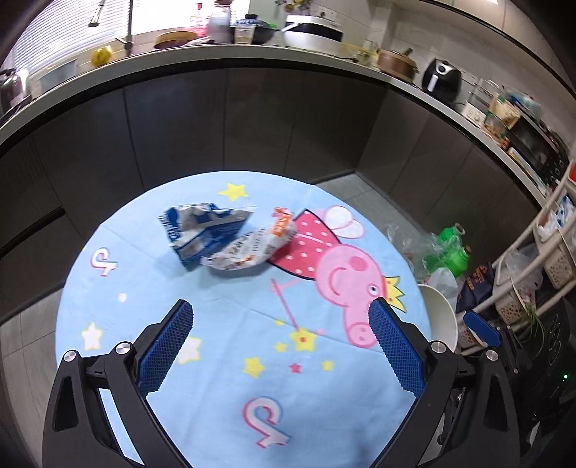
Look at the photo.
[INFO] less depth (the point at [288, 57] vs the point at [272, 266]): the point at [272, 266]
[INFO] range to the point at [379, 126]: 120 cm
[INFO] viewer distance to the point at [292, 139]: 96 cm
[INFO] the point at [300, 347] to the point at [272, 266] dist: 11 cm
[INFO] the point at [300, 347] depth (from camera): 23 cm
